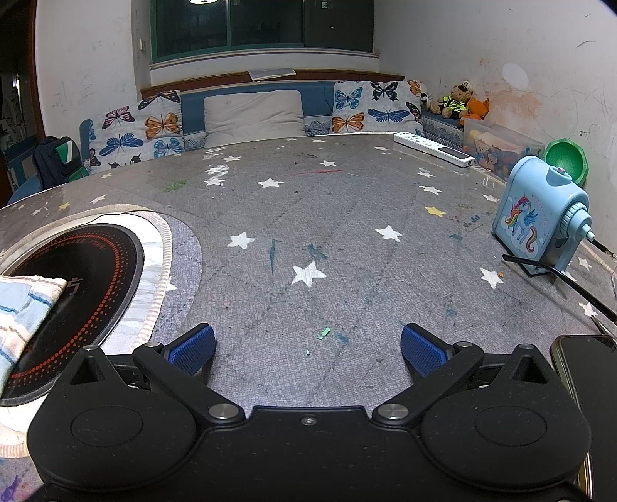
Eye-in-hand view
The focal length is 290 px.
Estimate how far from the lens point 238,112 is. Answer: 1.464 metres
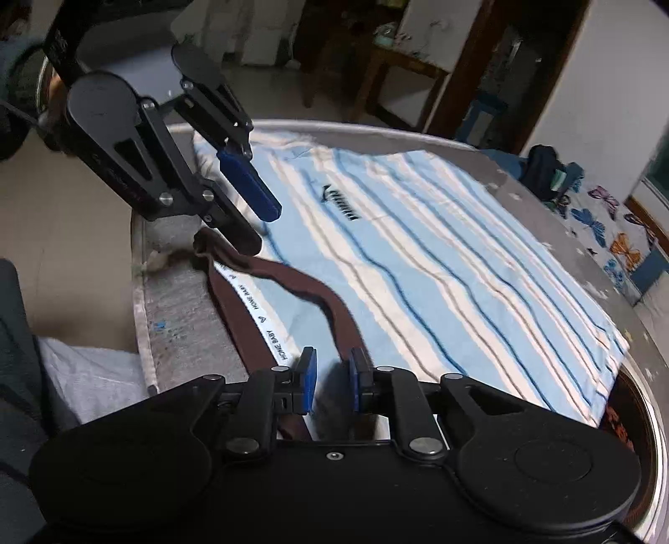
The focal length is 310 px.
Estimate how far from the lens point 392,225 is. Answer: 0.283 metres
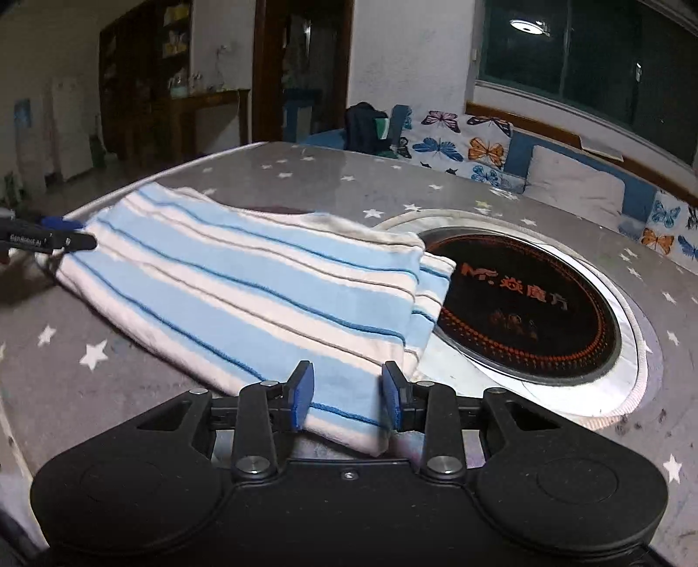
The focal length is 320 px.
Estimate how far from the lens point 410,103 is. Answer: 1.800 metres
